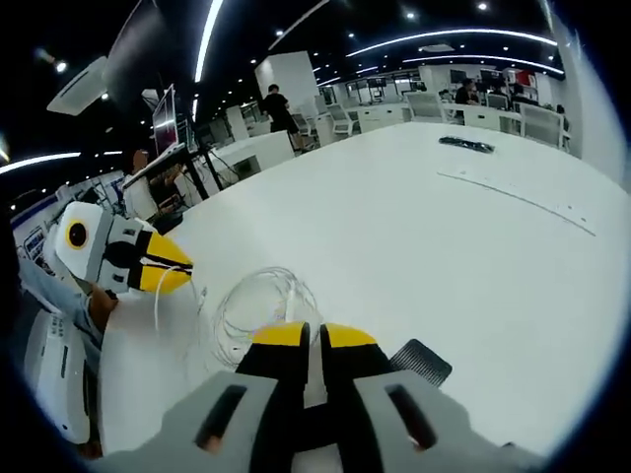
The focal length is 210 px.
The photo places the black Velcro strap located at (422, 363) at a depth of 10 cm.
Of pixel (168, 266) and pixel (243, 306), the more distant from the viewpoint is pixel (243, 306).
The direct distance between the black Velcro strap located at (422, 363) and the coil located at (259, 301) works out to 14 cm.
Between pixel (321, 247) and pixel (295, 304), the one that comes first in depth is pixel (295, 304).
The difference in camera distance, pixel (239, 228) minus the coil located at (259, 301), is 13 cm.
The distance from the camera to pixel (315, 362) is 12 cm.
